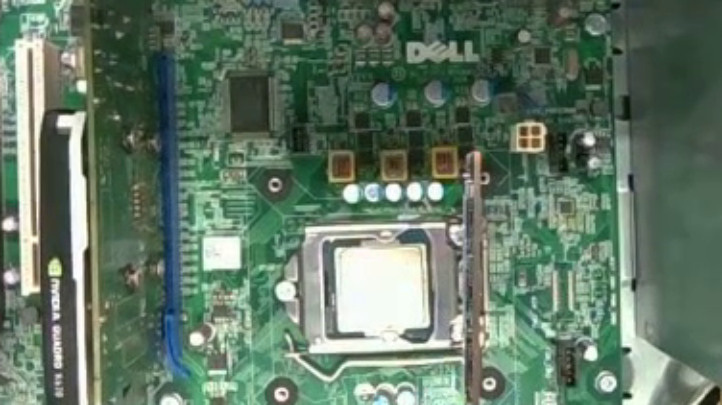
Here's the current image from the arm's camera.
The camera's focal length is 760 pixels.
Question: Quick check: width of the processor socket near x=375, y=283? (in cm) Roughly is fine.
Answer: I'd estimate 6 cm.

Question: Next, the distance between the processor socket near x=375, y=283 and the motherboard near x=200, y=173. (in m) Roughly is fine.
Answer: Estimated: 0.07 m.

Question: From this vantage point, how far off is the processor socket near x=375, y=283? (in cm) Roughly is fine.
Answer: Its depth is about 27 cm.

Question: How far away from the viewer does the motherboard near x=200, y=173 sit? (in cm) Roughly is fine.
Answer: 27 cm from the camera.

